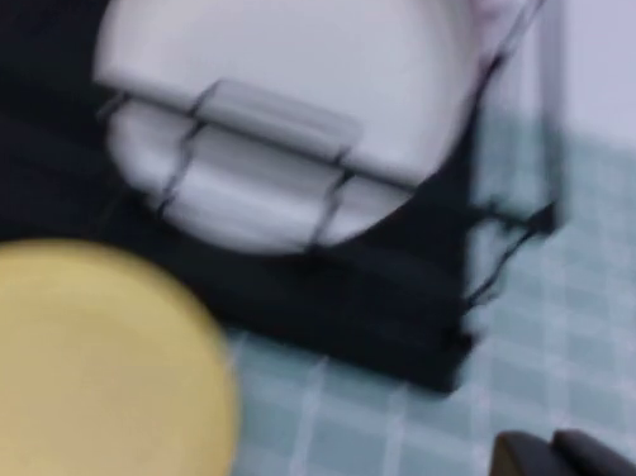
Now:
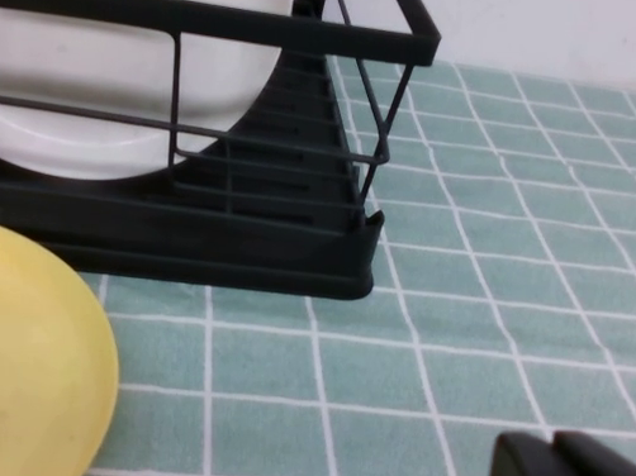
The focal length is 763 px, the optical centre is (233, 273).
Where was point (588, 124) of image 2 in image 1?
out of view
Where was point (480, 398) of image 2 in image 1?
out of view
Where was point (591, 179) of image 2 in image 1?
out of view
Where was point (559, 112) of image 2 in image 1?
out of view
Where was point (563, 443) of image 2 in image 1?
on the gripper
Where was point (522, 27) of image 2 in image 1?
out of view
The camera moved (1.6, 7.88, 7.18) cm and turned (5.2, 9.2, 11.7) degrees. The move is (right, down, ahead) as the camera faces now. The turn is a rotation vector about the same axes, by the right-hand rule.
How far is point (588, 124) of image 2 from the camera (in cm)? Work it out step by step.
Same point in image 1: out of view, so can't triangulate
Estimated depth ≈ 58.7 cm
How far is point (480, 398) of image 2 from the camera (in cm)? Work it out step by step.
Same point in image 1: out of view, so can't triangulate
Estimated depth ≈ 35.4 cm
